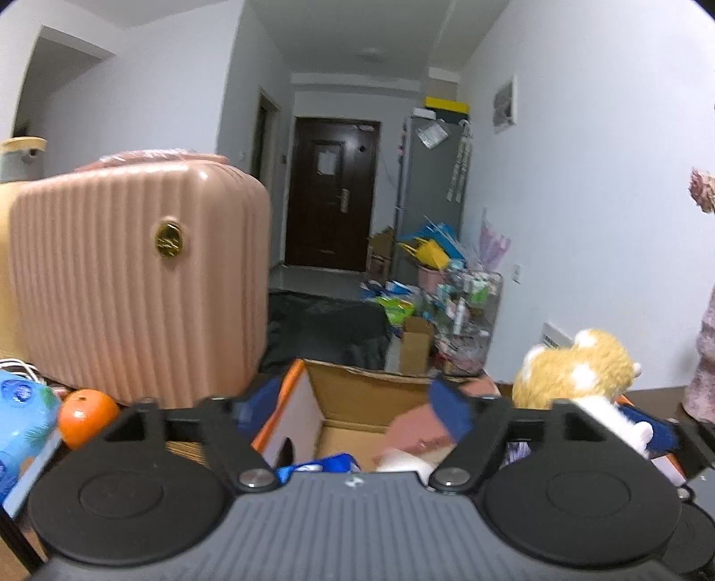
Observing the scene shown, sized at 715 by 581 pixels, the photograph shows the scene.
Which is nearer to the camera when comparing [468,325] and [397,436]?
[397,436]

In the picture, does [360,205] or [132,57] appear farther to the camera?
[360,205]

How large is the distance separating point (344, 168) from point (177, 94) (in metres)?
2.589

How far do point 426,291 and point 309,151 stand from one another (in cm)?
282.3

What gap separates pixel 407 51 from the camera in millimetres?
2819

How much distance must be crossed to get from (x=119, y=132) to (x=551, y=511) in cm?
327.2

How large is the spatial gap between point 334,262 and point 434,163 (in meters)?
2.347

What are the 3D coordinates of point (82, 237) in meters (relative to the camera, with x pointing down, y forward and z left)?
(-0.053, 0.214, 0.238)

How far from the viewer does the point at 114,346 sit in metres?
0.242

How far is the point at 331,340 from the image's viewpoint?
1091mm

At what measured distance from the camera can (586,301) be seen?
98.9 cm

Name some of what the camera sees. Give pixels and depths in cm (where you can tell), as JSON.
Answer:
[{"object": "plush", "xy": [577, 371]}, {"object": "cardboard box", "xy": [358, 389], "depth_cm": 30.2}, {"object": "pink ribbed suitcase", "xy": [134, 277], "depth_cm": 22.5}]

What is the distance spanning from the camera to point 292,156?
424.1cm

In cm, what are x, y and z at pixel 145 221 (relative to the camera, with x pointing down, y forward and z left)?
(-5.9, 21.3, 16.0)

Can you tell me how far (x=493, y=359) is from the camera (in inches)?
70.31

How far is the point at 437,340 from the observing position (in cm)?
208.9

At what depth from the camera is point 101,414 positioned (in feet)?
0.666

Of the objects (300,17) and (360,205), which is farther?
(360,205)
